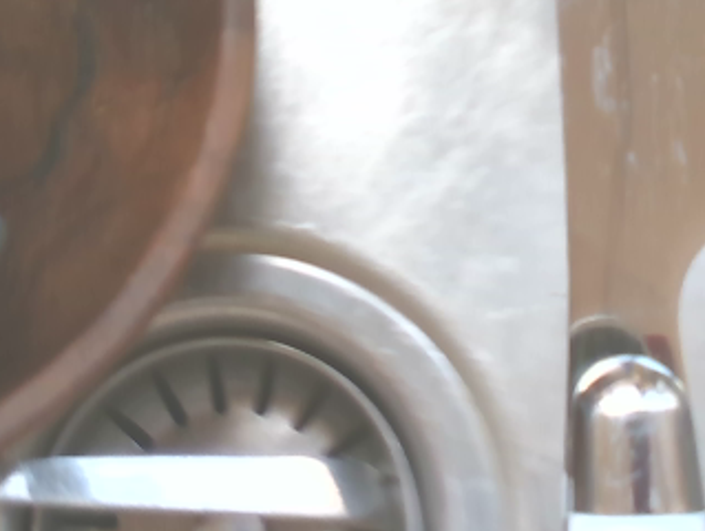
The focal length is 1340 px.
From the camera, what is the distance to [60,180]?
0.894 ft

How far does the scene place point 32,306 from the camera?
0.27m

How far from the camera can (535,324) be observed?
0.915 feet

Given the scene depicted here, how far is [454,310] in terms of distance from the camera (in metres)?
0.28

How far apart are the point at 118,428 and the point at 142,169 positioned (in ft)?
0.17

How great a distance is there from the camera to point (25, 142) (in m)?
0.27

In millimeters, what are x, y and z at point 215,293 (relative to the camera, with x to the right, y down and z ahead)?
(-28, 6, 275)

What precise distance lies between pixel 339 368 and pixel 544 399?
0.04 m

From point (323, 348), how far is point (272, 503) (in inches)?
1.27

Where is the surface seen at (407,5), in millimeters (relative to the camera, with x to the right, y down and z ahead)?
(12, -56, 289)

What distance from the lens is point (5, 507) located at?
0.882 feet

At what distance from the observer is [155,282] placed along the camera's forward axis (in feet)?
0.74

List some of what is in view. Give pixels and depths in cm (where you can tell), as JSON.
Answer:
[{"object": "drain strainer", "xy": [224, 525], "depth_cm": 26.9}, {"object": "knife", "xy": [646, 71]}]

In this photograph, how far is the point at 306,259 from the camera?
0.28 metres
